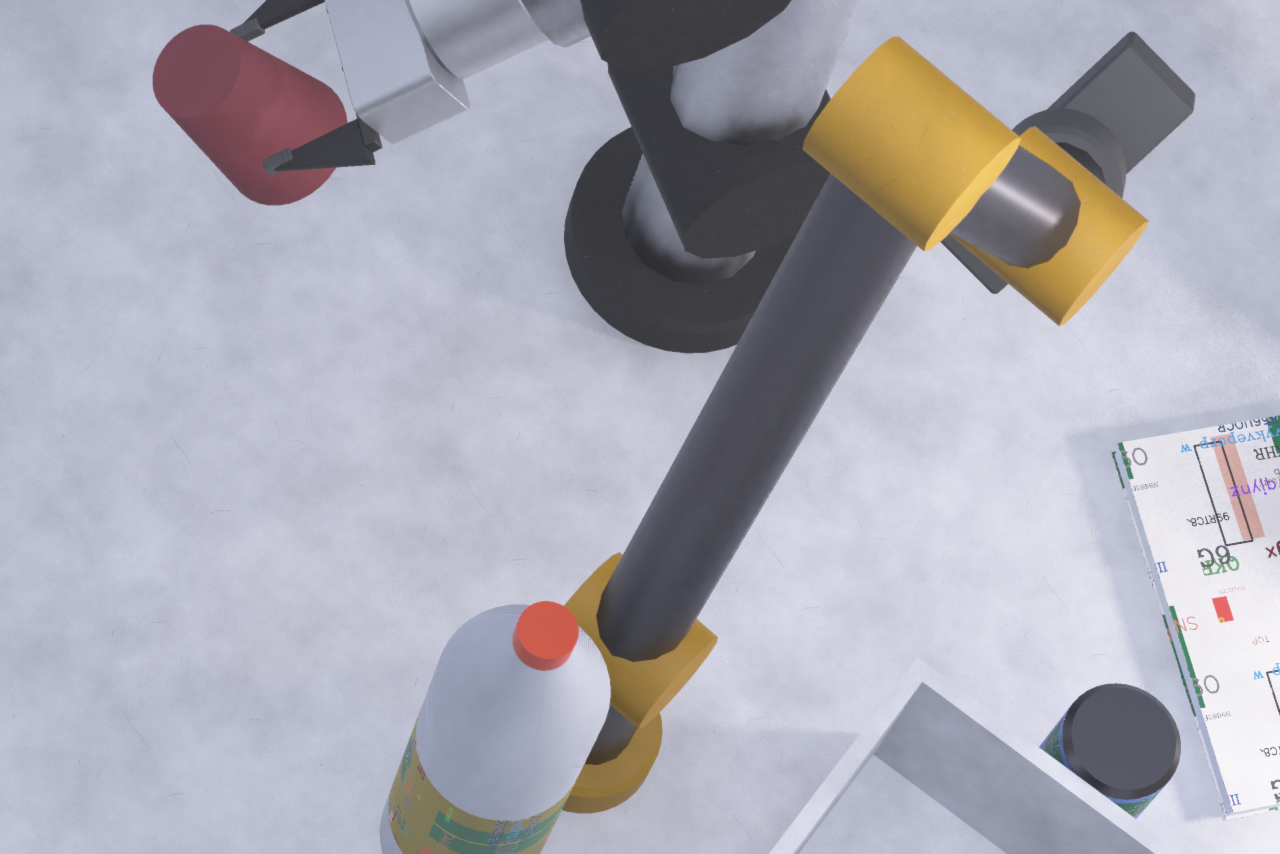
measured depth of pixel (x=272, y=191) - 214 cm.
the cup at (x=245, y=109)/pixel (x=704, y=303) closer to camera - The cup at (x=245, y=109).
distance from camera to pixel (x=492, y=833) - 221 cm.
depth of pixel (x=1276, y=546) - 249 cm.
